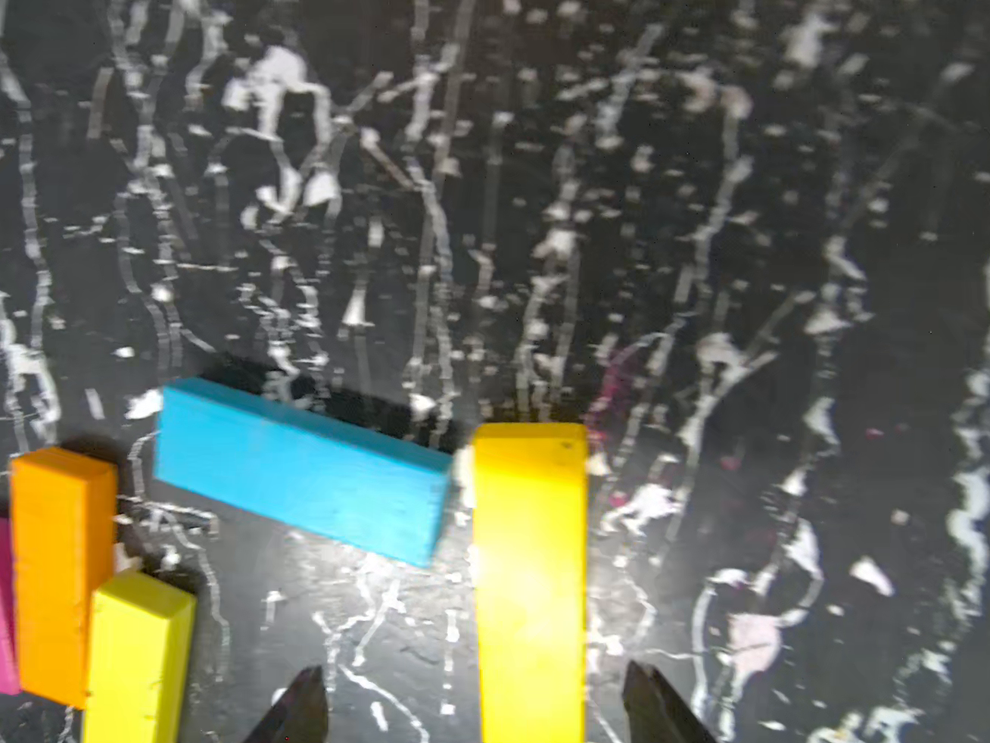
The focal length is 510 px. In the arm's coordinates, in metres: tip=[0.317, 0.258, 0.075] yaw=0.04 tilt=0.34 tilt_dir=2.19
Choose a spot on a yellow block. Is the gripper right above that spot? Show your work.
Yellow block: pixel (530, 518)
Going straight down, the gripper lands at: (516, 573)
Gap right in the image ≈ 0.003 m
Gap up in the image ≈ 0.015 m
Image right, in the arm's axes = (cos(yaw), sin(yaw)) = (cos(0.04), sin(0.04)) = (0.999, 0.040)
Image up, in the arm's axes = (-sin(yaw), cos(yaw)) = (-0.040, 0.999)
Move = gap right · image right + gap up · image up = 0.003 · (0.999, 0.040) + 0.015 · (-0.040, 0.999) = (0.002, 0.015) m
Goal = tip + move = (0.317, 0.258) + (0.002, 0.015) = (0.319, 0.273) m
Distance to move = √(0.002² + 0.015²) = 0.015 m
Lined up (within 0.02 m)? 0.015 < 0.02, so yes
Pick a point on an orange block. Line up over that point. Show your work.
Orange block: pixel (66, 486)
Going straight down, the gripper lands at: (516, 573)
Gap right in the image ≈ -0.149 m
Gap up in the image ≈ 0.011 m
Image right, in the arm's axes = (cos(yaw), sin(yaw)) = (cos(0.04), sin(0.04)) = (0.999, 0.040)
Image up, in the arm's axes = (-sin(yaw), cos(yaw)) = (-0.040, 0.999)
Move = gap right · image right + gap up · image up = -0.149 · (0.999, 0.040) + 0.011 · (-0.040, 0.999) = (-0.149, 0.005) m
Goal = tip + move = (0.317, 0.258) + (-0.149, 0.005) = (0.168, 0.263) m
Distance to move = √((-0.149)² + 0.005²) = 0.149 m
Lined up to begin with (within 0.02 m)? 0.149 ≥ 0.02, so no
